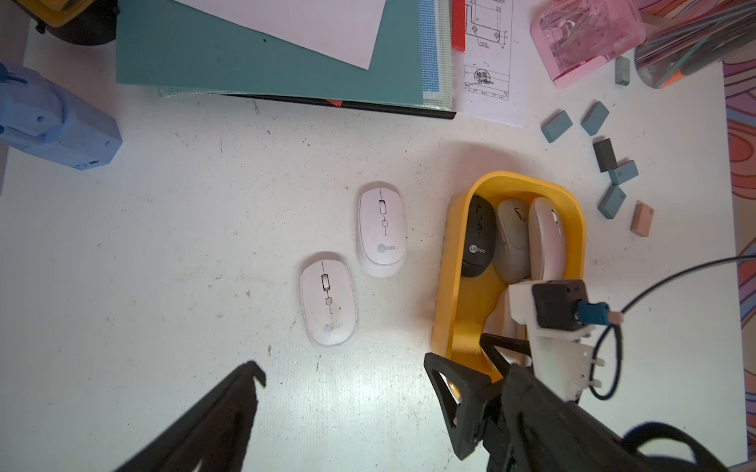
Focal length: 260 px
Q: Tell me the along-axis distance from the gripper's tips to the black mouse at (481, 215). A rough figure will do.
A: Around 24 centimetres to go.
Q: What's the left-right separation from the fingertips to the black mouse at (481, 215)? A rough figure will do.
A: About 13 centimetres to the right.
Q: Euclidean distance, fingertips → the white mouse at (382, 225)? A rough figure will do.
A: 21 centimetres from the fingertips.
